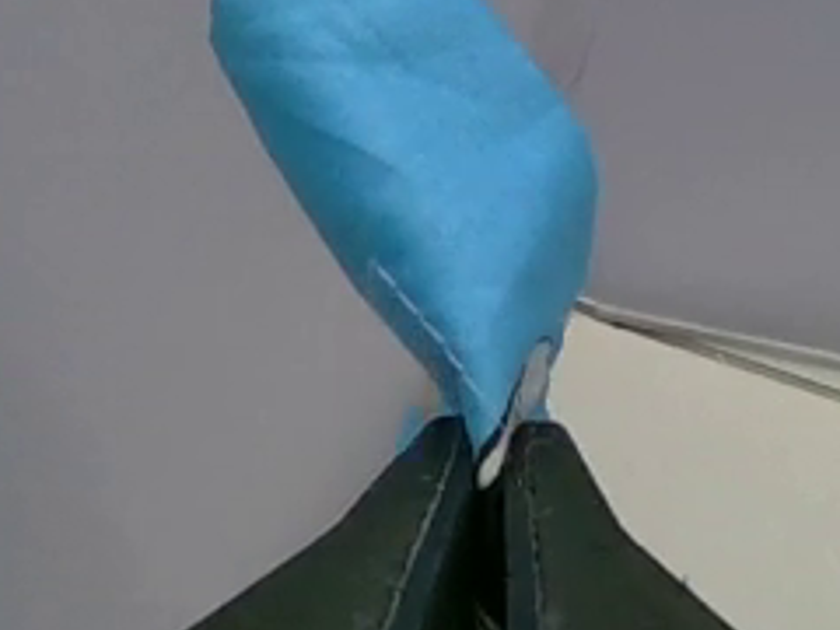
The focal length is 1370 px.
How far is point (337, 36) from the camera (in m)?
0.132
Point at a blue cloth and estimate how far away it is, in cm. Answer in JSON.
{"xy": [428, 145], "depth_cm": 13.4}
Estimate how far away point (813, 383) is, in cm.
76.1
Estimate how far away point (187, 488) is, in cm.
51.8
